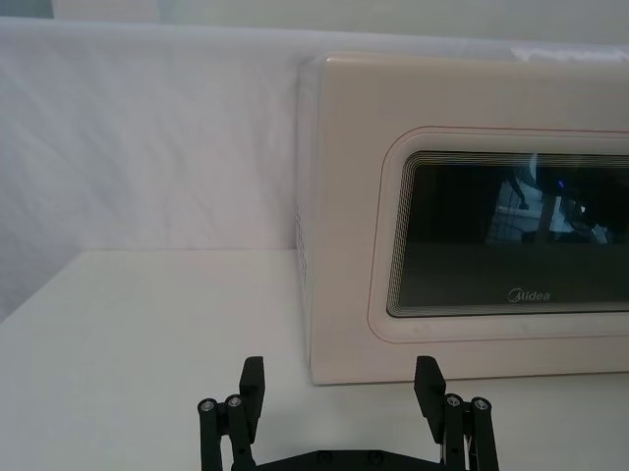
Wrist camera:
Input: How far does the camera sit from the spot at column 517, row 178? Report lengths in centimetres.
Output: Estimated at 25.5 cm.
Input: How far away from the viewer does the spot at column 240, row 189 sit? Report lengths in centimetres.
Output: 53.7 cm.
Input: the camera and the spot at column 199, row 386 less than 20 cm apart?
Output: No.
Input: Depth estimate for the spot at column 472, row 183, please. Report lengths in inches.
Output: Around 9.9 in.
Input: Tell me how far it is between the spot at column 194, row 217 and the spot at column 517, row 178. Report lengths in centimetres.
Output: Straight line: 42.0 cm.
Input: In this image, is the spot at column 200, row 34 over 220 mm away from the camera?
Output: Yes.
